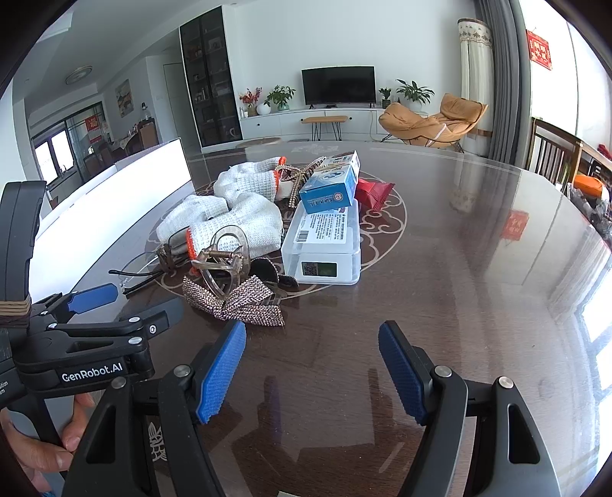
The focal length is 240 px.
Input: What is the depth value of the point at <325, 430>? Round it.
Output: approximately 11 cm
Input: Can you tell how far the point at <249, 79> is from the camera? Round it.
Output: approximately 247 cm
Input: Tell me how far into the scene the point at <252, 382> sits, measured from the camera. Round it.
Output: approximately 14 cm
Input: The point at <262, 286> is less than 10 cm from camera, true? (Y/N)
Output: N
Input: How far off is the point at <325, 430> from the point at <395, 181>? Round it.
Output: approximately 35 cm
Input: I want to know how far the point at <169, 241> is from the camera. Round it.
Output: approximately 23 cm
